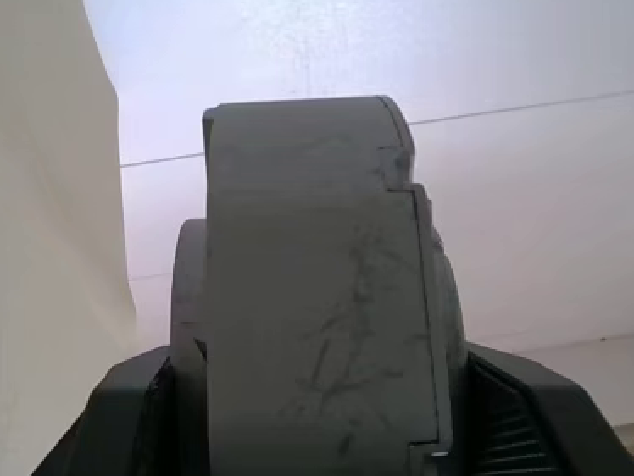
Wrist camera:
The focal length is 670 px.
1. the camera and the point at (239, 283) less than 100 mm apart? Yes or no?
yes
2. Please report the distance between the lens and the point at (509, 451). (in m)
The depth is 0.079 m.
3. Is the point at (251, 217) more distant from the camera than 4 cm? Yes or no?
yes
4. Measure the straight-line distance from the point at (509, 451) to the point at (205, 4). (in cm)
About 79.3 cm apart.
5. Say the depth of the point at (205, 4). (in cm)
That's 79.8 cm.
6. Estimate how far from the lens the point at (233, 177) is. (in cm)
It's 9.5 cm away.
